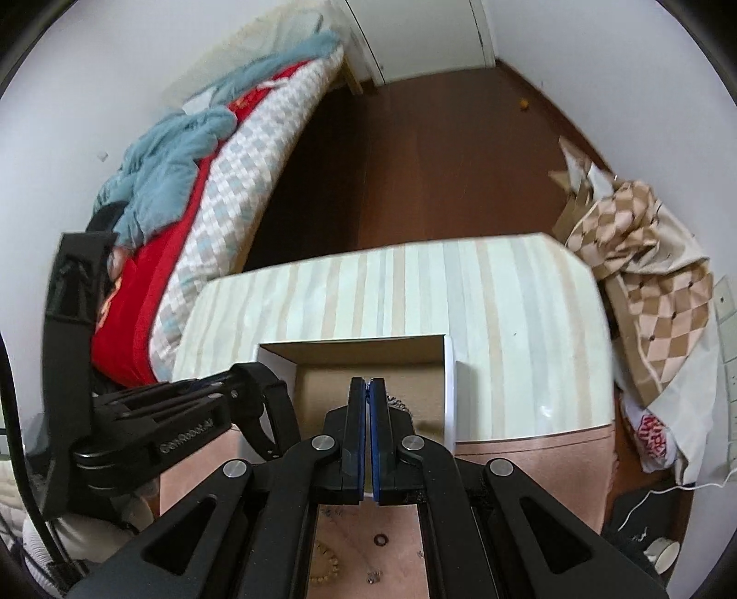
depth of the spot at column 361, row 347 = 24.2 cm
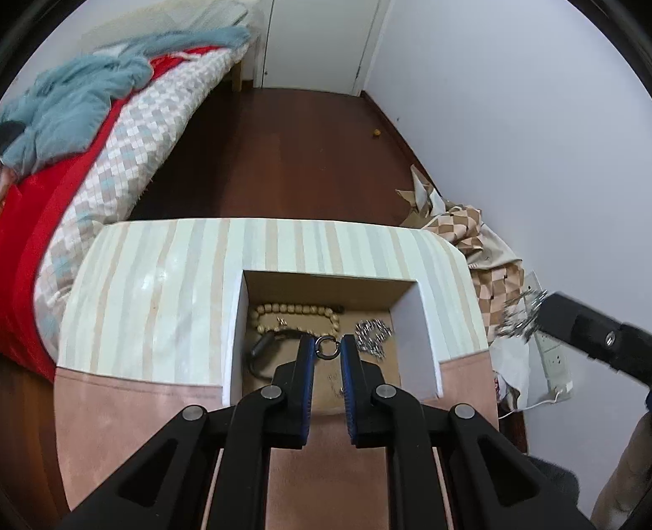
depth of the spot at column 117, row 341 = 21.0 cm
